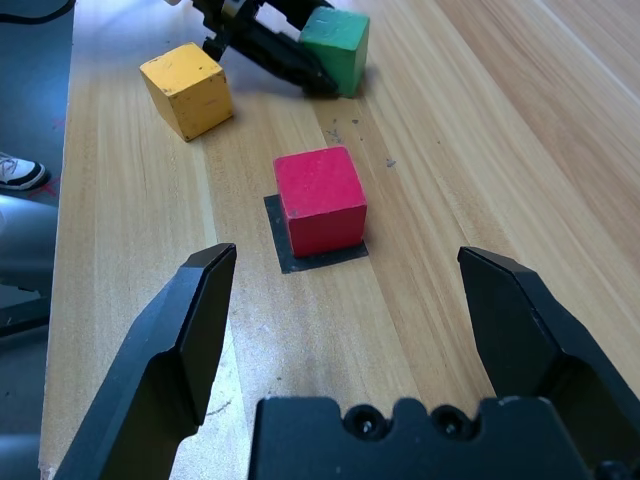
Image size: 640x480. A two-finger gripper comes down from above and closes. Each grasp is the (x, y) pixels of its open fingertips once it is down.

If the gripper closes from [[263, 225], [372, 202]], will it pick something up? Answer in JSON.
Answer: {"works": true}

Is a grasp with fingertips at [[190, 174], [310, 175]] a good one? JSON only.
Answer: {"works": false, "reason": "finger_hits_object"}

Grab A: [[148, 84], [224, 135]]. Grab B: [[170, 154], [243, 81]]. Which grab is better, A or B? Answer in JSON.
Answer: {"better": "A", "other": "blocked"}

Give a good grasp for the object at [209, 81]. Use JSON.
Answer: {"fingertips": [[142, 85], [216, 143]]}

